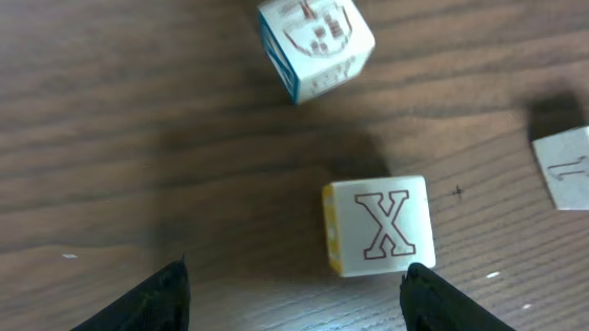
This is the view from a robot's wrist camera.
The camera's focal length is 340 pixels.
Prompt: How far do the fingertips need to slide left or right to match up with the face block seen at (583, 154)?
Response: right by 10.3 cm

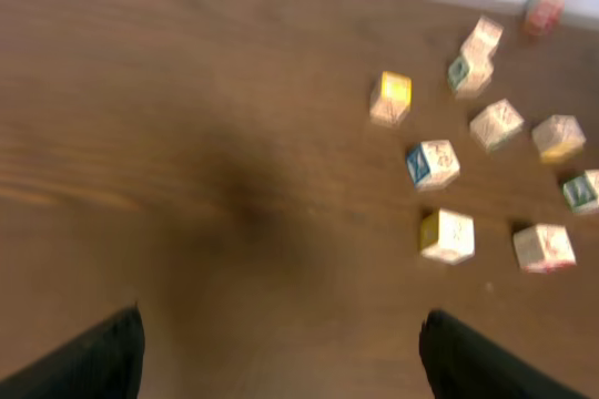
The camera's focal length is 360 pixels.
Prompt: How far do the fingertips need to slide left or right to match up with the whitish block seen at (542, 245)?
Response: right by 21.7 cm

